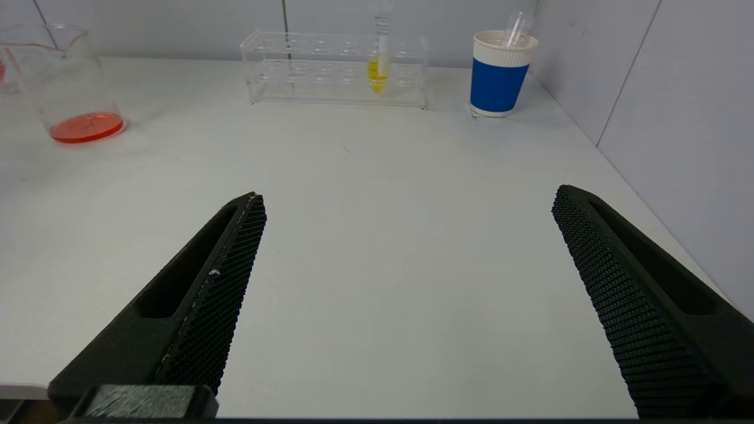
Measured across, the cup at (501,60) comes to 6.4cm.
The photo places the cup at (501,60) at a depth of 45.0cm.
